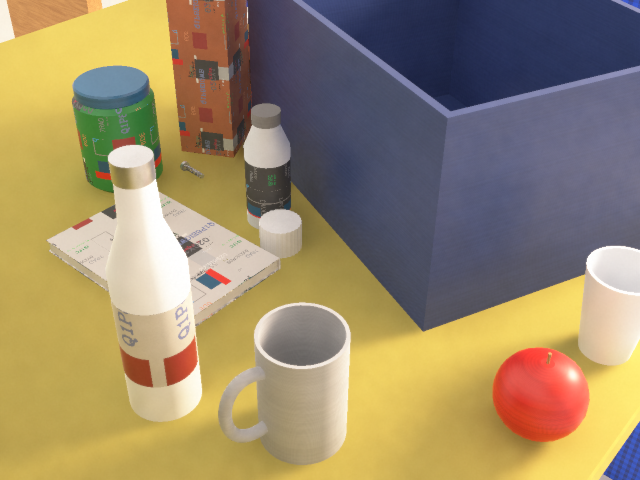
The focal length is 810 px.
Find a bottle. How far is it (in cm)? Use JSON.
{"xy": [150, 295], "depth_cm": 58.1}
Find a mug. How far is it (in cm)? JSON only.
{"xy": [292, 392], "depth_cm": 58.0}
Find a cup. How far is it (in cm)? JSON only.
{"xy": [610, 306], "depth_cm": 67.2}
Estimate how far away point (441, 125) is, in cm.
62.9
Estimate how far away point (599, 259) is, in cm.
70.7
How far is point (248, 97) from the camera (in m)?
1.019
